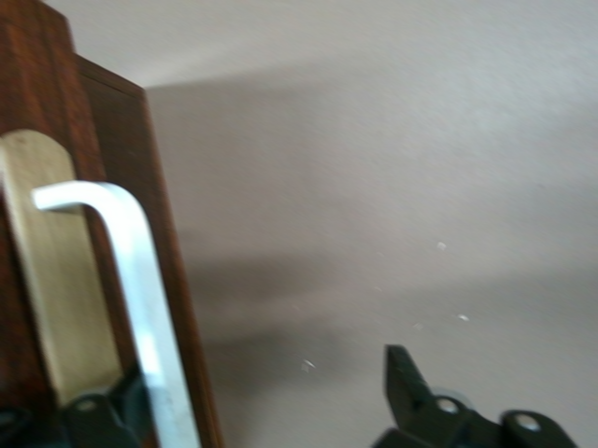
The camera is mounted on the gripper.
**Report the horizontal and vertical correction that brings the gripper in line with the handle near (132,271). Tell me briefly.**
I'd say 0.044 m left and 0.052 m up.

